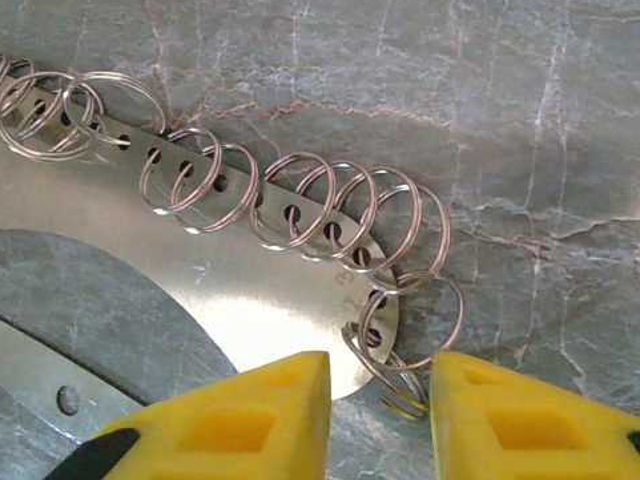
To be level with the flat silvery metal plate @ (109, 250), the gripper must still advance 4.3 centimeters.
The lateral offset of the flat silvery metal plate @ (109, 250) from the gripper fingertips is 7.0 centimeters to the left.
